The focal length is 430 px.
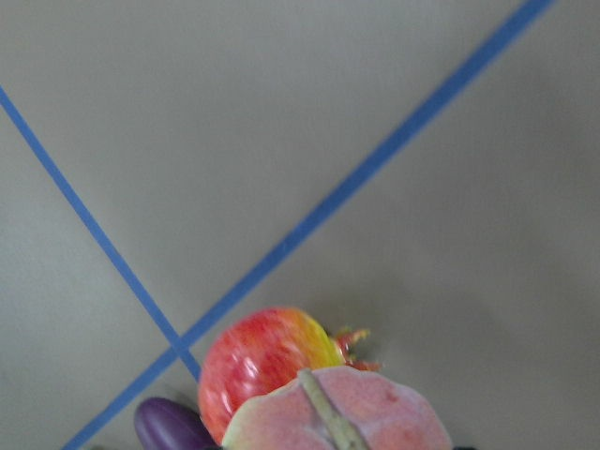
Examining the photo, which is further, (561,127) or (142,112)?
(142,112)

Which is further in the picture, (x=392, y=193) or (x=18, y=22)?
(x=18, y=22)

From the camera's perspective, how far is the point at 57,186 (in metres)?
0.312

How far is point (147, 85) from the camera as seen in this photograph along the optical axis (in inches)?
10.82

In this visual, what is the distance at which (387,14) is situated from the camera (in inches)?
8.53

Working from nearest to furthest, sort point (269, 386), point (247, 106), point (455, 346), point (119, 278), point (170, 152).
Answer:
point (269, 386)
point (455, 346)
point (247, 106)
point (170, 152)
point (119, 278)

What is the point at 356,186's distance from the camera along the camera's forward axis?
9.09 inches

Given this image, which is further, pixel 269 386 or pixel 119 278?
pixel 119 278

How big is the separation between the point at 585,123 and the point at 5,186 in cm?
38.1

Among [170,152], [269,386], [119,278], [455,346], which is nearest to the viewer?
[269,386]

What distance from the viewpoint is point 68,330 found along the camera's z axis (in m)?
0.320

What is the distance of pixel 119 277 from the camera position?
0.979ft

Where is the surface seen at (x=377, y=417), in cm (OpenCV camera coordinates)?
(2.2, 5.4, 12.1)

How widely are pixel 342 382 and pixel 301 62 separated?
172 millimetres

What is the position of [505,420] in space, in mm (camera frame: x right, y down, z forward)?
(102, 98, 214)

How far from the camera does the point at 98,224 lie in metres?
0.301

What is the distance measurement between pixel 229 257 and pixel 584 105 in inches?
7.81

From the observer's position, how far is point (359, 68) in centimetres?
22.5

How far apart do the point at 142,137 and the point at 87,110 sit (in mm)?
51

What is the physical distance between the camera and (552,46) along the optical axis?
0.192 m

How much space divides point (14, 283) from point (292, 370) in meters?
0.270

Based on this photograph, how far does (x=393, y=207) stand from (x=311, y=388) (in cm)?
11.9

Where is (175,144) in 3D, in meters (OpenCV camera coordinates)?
(-0.078, -0.049, 0.271)
